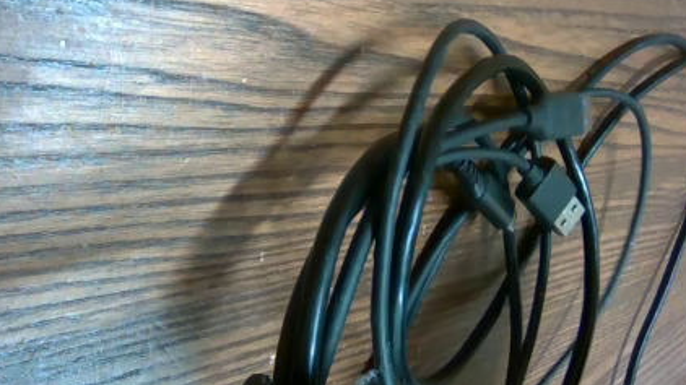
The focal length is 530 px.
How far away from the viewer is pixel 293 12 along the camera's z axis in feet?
0.40

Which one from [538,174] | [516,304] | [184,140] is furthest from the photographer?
[516,304]

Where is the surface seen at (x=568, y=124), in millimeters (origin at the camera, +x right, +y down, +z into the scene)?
(70, -21, 168)

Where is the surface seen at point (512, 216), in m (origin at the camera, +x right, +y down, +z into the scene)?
(0.055, 0.008, 0.172)

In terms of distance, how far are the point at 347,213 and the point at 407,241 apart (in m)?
0.01

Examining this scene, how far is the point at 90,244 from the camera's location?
0.344 feet

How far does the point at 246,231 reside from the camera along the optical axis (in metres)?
0.13

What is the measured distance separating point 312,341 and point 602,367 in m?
0.25

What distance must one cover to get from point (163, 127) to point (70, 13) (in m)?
0.03

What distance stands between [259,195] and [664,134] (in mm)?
223

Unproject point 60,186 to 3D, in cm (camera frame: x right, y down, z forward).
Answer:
(-5.4, -0.1, 9.9)

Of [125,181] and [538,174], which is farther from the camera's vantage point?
[538,174]

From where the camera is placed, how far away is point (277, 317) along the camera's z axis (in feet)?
0.46

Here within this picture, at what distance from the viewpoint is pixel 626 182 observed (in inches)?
9.84

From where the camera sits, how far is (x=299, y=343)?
9.9 cm

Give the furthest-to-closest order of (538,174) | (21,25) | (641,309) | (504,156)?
1. (641,309)
2. (538,174)
3. (504,156)
4. (21,25)

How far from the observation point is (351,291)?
0.359ft

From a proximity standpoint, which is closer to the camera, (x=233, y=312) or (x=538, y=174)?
(x=233, y=312)

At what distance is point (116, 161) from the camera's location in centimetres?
10.5

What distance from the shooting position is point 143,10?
0.334 feet

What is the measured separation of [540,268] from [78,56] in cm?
17.5

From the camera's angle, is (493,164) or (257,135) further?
(493,164)
